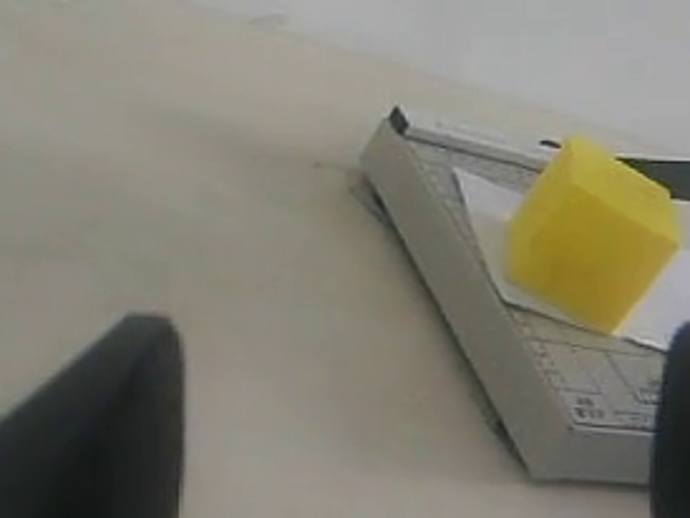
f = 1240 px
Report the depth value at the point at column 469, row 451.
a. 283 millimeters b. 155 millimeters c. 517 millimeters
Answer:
c
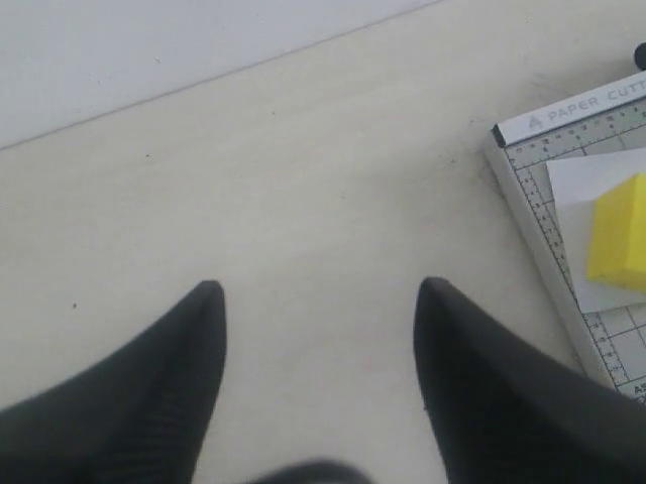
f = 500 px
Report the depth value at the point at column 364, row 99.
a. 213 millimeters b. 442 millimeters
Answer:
b
